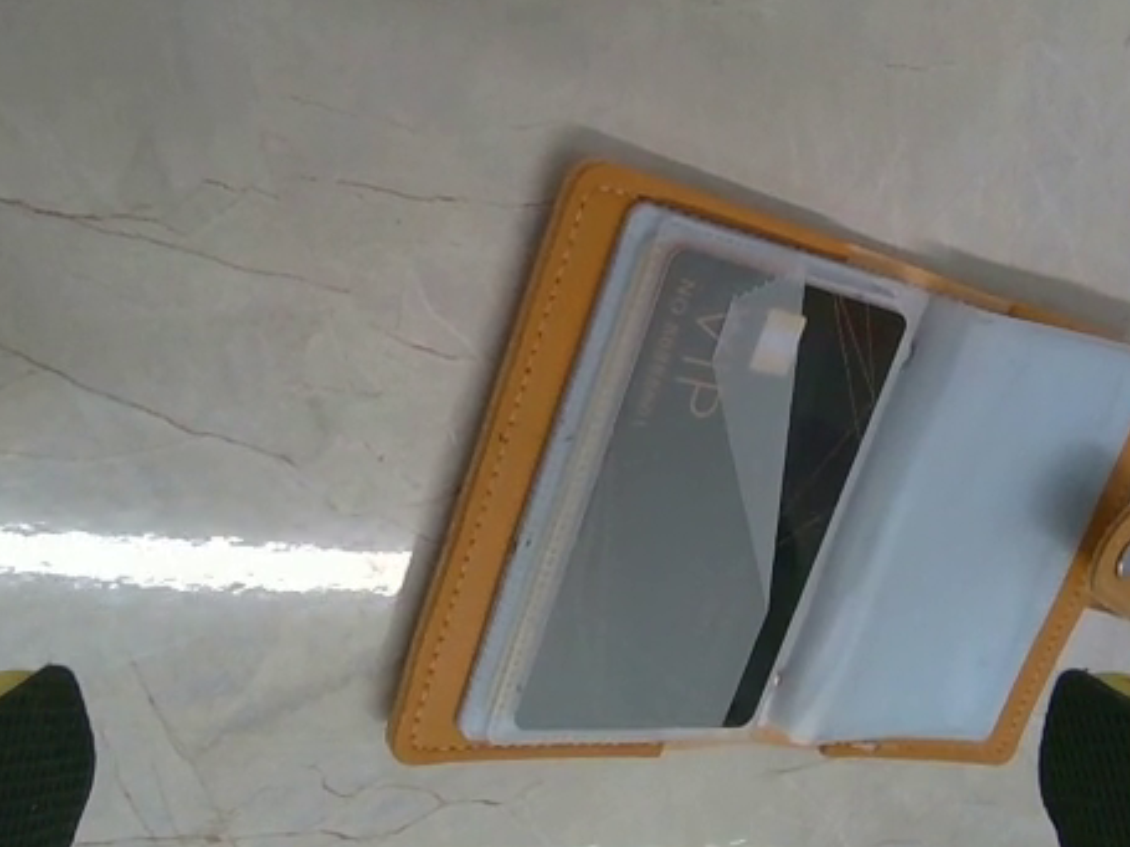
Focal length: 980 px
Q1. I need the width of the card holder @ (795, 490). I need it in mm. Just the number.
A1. 97

